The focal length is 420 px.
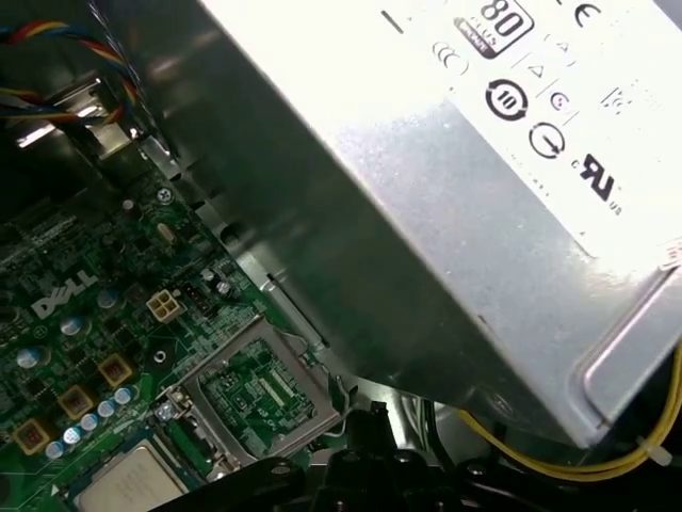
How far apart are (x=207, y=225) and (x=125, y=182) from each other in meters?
0.039

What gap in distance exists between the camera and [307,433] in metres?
0.180

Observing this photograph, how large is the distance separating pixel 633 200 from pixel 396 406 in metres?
0.158

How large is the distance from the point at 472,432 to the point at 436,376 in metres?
0.137

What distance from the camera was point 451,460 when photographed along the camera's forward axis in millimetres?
190

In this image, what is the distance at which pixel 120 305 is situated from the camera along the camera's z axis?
0.178m

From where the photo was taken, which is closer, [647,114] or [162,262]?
[647,114]

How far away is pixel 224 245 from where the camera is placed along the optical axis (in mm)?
194

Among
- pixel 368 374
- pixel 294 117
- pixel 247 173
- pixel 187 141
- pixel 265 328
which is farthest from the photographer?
pixel 265 328

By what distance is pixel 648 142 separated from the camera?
0.064 meters

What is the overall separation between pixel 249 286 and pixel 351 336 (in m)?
0.069

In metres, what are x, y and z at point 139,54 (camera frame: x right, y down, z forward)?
(-0.053, -0.054, 0.109)

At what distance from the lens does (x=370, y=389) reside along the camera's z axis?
0.197 metres

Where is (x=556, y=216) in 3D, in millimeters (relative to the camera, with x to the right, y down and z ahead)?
(30, -6, 58)

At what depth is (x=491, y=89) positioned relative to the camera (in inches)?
2.40

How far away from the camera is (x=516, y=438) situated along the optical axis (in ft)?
0.674

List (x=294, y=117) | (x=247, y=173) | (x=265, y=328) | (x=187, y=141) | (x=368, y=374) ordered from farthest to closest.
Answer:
1. (x=265, y=328)
2. (x=368, y=374)
3. (x=187, y=141)
4. (x=247, y=173)
5. (x=294, y=117)

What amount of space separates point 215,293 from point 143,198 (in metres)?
0.055

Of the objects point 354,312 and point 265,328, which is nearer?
point 354,312

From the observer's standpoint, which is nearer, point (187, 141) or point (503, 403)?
point (503, 403)

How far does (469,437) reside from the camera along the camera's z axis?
201mm

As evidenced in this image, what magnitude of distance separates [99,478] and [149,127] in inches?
5.66

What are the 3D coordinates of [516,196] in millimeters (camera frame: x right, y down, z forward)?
(24, -9, 58)
